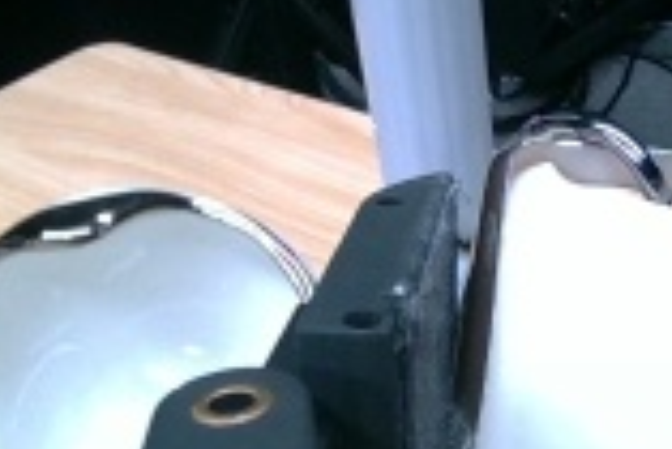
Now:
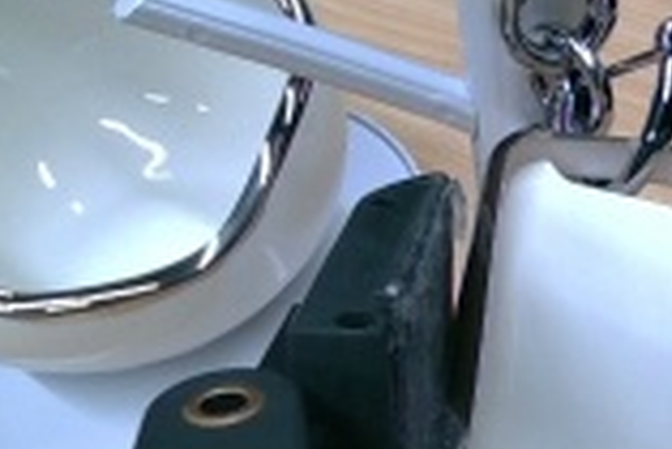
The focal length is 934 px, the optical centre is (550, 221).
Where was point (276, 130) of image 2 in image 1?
hidden
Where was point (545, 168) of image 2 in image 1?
moved
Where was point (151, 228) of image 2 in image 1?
out of view
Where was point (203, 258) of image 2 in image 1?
out of view
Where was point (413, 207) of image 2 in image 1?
on the gripper
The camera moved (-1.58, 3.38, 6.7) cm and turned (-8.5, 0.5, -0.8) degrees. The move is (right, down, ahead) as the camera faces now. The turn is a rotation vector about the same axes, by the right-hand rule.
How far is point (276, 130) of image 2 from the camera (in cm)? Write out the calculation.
Same point in image 1: hidden, so can't triangulate
Estimated depth ≈ 22.5 cm
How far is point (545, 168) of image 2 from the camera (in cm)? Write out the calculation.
Same point in image 1: it moved, so can't triangulate
Estimated depth ≈ 10.2 cm
